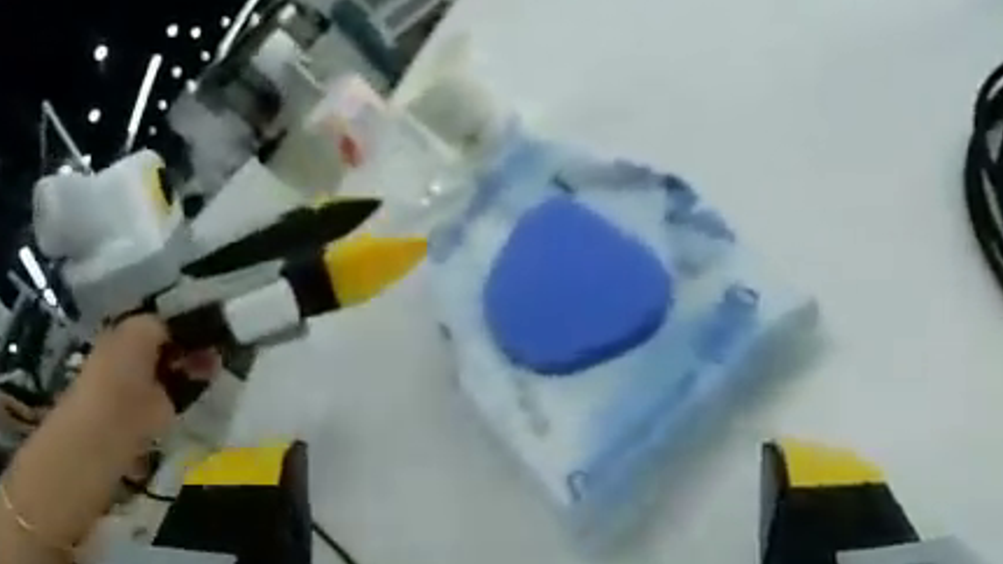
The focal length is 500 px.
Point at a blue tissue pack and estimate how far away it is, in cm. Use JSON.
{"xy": [600, 429], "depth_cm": 16.0}
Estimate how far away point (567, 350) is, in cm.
19.1
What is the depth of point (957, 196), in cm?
12.7
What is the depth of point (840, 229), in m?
0.155
